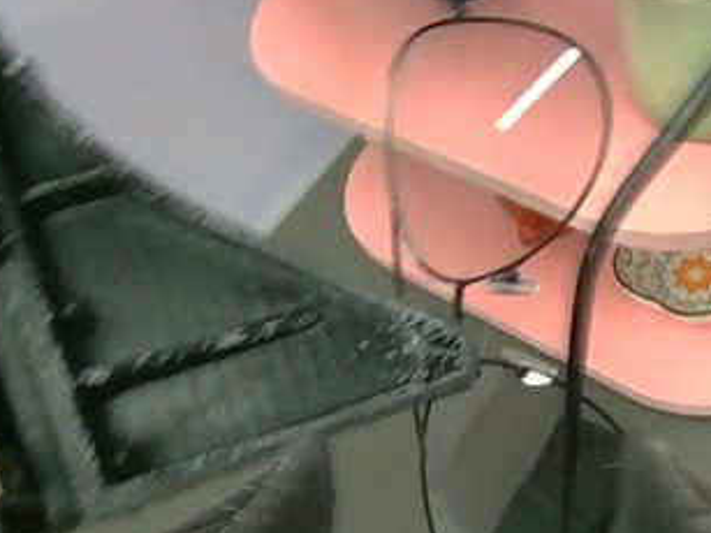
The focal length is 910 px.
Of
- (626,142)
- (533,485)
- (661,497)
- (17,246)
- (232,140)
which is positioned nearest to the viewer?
(661,497)

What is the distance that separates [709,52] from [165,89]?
470 mm

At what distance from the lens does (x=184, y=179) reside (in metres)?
0.778

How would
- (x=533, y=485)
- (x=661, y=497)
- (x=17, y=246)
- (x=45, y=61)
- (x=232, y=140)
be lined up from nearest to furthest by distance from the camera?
(x=661, y=497) < (x=17, y=246) < (x=533, y=485) < (x=45, y=61) < (x=232, y=140)

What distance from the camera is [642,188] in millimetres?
417

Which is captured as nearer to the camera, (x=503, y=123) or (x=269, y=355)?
(x=269, y=355)

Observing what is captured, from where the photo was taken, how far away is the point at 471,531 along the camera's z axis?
0.555m

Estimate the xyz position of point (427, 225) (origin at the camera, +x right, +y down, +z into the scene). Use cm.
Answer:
(5.5, -3.0, 68.1)

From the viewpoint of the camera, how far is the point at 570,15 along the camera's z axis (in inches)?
19.95

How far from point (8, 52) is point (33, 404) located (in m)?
0.069

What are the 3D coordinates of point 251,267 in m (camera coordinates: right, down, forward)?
(-0.021, 0.001, 0.192)

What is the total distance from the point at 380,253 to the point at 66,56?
10.08 inches

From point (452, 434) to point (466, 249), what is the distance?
0.447ft

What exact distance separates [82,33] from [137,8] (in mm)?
47

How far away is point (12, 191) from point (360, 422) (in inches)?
3.08

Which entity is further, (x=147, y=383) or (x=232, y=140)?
(x=232, y=140)

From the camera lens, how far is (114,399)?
0.595ft

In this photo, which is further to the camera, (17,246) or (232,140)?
(232,140)

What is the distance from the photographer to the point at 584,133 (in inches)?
17.75

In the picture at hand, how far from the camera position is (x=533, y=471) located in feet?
1.744

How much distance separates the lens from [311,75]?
1.843 ft

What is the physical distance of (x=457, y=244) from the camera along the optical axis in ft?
2.162

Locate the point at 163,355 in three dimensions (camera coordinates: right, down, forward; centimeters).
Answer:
(-3.7, 1.8, 18.5)
